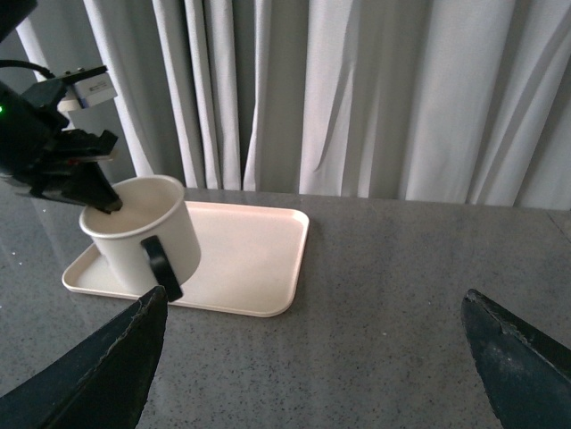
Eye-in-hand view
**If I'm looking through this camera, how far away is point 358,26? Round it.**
It's about 46 centimeters away.

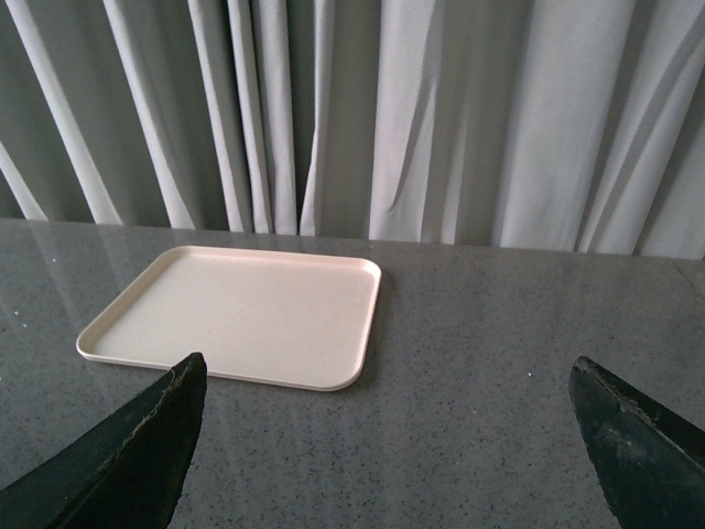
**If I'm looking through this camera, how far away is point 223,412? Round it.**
It's about 39 centimeters away.

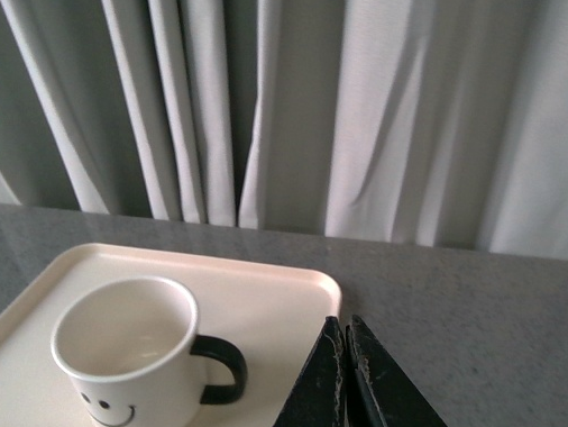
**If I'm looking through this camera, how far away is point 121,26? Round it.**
It's about 43 centimeters away.

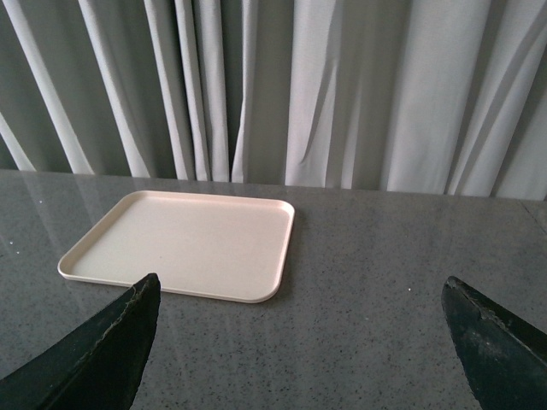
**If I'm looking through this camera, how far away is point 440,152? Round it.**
It's about 56 centimeters away.

